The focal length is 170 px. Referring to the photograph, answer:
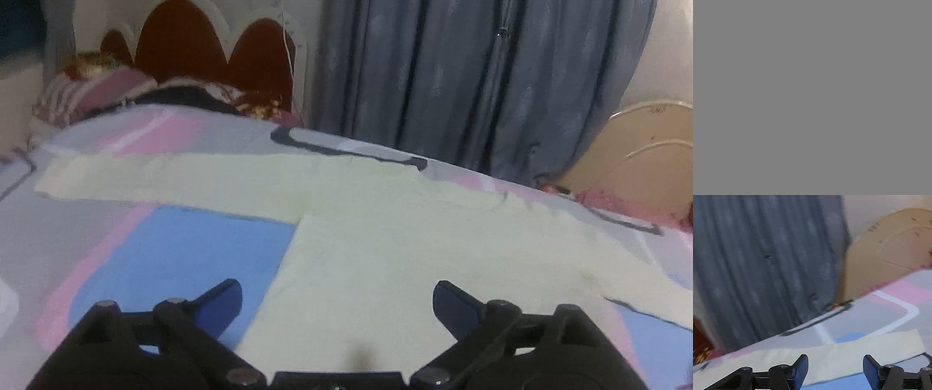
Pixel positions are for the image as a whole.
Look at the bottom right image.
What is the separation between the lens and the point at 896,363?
24.6cm

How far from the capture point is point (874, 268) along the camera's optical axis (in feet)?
4.315

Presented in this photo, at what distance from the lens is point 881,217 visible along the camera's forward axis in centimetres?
123.6

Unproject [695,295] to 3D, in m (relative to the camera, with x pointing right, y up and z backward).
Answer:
(-1.074, 0.020, -1.273)

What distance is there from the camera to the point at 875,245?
1275 millimetres

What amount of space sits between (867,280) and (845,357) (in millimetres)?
1114

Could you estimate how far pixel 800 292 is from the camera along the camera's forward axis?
1.255 meters

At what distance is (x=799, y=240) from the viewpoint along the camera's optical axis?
1184mm

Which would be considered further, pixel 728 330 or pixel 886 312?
pixel 728 330

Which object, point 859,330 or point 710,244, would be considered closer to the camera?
point 859,330

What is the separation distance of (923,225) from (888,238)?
1.450 feet

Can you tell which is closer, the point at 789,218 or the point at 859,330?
the point at 859,330

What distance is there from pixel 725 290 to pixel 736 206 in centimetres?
66.1

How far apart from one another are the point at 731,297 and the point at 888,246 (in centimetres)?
133.1

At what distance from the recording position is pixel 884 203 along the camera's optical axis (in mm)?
1226

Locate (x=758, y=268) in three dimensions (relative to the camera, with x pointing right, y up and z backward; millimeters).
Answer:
(-417, 187, -1257)

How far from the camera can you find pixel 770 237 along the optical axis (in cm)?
118.4
